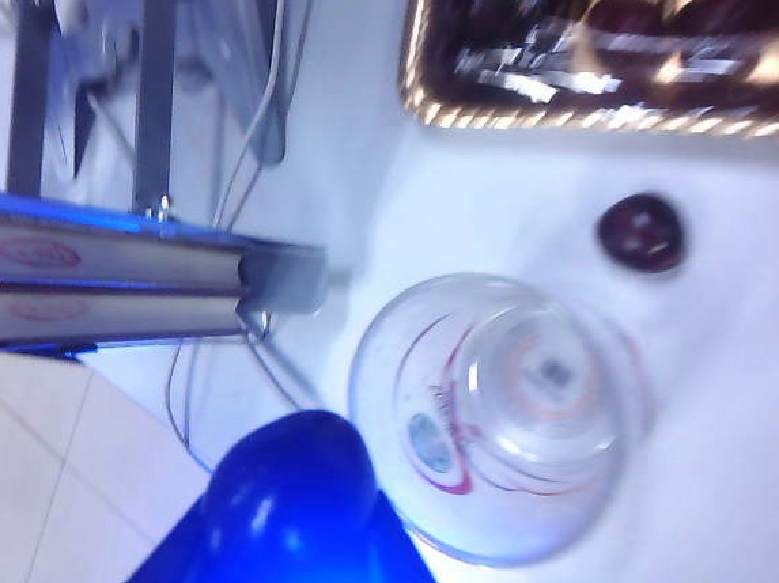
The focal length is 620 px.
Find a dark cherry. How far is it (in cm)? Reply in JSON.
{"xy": [641, 235], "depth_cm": 21.9}
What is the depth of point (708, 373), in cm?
22.3
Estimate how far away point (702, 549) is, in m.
0.22
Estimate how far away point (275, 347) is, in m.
0.32
